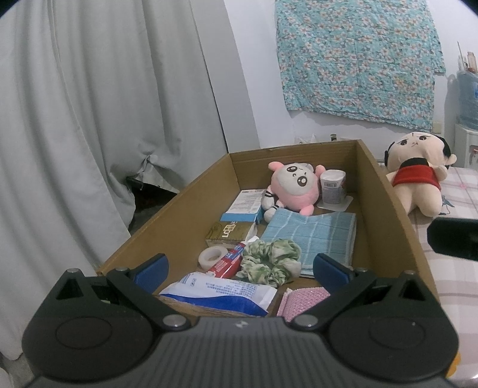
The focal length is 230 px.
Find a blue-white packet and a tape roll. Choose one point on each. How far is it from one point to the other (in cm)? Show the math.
Blue-white packet: at (221, 291), depth ≈ 24.2 cm
Tape roll: at (211, 257), depth ≈ 37.2 cm
Gap in the image plane ≈ 2.9 cm
Depth gap = 37.2 − 24.2 = 13.0 cm
Straight-line distance = √(gap in the image plane² + depth gap²) = √(2.9² + 13.0²) = 13.3 cm
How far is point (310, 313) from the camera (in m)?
0.07
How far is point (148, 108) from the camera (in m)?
1.21
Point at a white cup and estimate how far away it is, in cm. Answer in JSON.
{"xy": [333, 186], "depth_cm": 39.1}
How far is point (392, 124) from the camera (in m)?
1.32
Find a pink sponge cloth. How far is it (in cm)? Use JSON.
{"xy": [302, 301], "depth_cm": 22.8}
